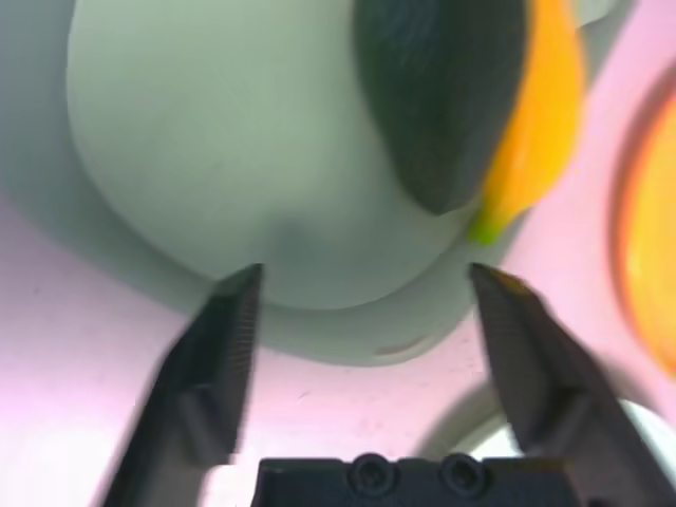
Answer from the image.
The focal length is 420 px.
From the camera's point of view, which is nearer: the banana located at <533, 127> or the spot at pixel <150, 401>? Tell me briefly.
The spot at pixel <150, 401>, by the look of it.
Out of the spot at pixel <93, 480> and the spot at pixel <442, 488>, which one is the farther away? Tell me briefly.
The spot at pixel <93, 480> is the more distant one.
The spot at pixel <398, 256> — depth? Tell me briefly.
That's 7 inches.
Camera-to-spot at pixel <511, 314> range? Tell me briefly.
That's 4 inches.
